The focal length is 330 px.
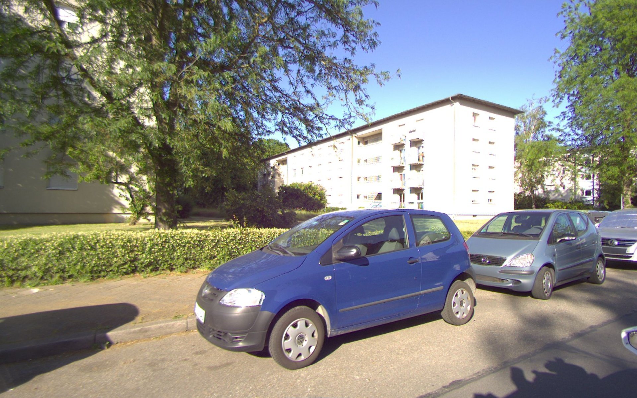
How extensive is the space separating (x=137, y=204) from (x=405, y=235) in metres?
16.6

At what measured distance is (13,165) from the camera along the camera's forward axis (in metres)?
16.6

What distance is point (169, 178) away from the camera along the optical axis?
409 inches

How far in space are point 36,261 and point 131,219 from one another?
1260cm

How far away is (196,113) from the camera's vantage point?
654 cm

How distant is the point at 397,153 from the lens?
4251cm

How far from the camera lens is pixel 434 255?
4231 mm

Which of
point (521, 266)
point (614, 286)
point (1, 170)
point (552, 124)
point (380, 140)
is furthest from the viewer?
point (380, 140)

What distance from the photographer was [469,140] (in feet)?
118

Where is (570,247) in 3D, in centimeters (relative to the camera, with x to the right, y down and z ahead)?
(485, 86, 635)

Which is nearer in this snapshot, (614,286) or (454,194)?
(614,286)

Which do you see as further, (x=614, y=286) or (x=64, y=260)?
(x=614, y=286)

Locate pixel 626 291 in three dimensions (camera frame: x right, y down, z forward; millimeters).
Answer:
(5660, 1596, 6044)

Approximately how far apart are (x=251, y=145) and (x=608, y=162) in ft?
111

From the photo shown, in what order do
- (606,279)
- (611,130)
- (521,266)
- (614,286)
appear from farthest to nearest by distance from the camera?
(611,130) → (606,279) → (614,286) → (521,266)

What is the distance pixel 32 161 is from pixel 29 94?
9.36m

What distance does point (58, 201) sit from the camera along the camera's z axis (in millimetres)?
17497

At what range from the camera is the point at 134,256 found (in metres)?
6.83

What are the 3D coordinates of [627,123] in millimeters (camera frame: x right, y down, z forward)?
(25234, -6195, 26887)

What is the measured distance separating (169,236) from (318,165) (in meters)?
53.3

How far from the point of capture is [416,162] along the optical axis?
39403mm

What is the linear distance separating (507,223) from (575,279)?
5.63 feet
